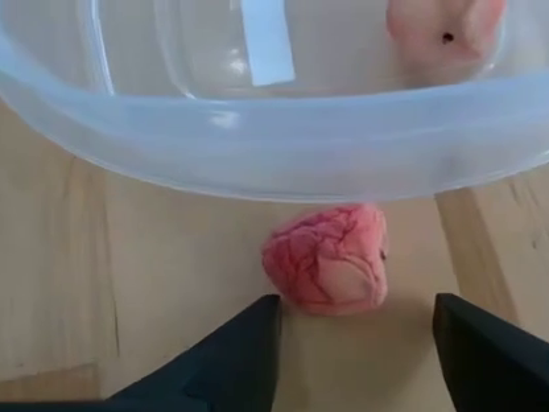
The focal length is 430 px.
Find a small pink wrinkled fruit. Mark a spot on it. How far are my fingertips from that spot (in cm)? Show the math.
Where the fingertips would meet: at (366, 315), depth: about 10.9 cm
Small pink wrinkled fruit: at (323, 251), depth: about 10.2 cm
Forward = object depth - fingertip depth = 10.2 - 10.9 = -0.7 cm
Right of the fingertips: about -1.1 cm
Down from the fingertips: about -1.6 cm
Distance = sqrt(forward^2 + right^2 + down^2) = sqrt((-0.7)^2 + (-1.1)^2 + (-1.6)^2) = 2.1 cm
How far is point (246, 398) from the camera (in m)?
0.076
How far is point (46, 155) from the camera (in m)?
0.123
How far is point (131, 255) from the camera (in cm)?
11.7
